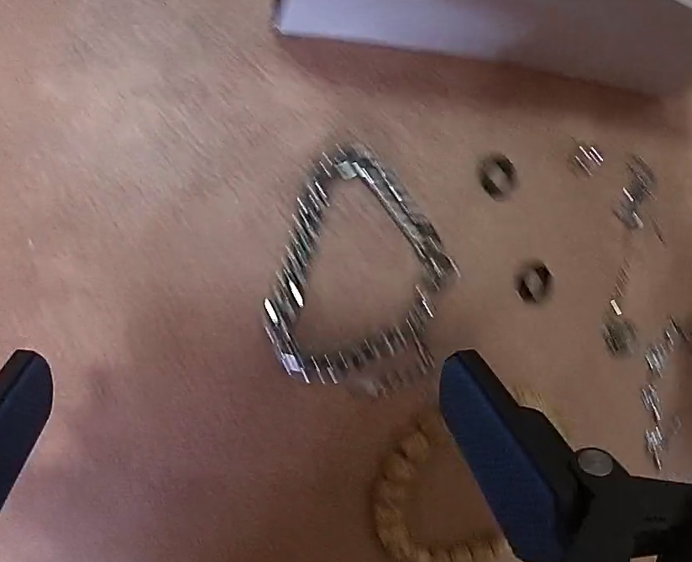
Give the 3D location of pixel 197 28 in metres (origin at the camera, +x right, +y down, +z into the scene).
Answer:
(-0.045, -0.079, 0.143)

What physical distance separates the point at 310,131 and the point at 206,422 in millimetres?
95

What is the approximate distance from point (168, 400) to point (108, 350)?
2.3cm

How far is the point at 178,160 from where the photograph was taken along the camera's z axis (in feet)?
0.470

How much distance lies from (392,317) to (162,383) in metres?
0.073

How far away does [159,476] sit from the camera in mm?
146

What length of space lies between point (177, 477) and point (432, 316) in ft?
0.311

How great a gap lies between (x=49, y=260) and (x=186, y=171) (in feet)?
0.165

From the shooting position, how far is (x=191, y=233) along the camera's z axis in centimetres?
14.5

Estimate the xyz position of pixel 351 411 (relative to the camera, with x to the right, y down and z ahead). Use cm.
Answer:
(0.3, 4.1, 16.0)

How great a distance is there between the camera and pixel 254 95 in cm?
14.8

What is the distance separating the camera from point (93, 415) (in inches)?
5.51

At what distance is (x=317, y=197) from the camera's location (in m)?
0.154

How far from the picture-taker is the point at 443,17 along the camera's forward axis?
13.5 centimetres

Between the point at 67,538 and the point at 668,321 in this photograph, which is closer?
the point at 67,538

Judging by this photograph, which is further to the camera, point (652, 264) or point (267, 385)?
point (652, 264)

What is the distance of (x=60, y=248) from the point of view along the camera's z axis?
0.135 meters

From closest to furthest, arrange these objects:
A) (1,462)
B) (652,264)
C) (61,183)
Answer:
(1,462)
(61,183)
(652,264)

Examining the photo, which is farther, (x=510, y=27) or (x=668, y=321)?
(x=668, y=321)

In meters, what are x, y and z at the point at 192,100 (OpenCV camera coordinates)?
(-0.045, -0.054, 0.143)

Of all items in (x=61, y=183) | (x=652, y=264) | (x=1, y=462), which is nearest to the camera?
(x=1, y=462)

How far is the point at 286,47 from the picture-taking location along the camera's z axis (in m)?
0.150

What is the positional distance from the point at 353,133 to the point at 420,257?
4.4cm
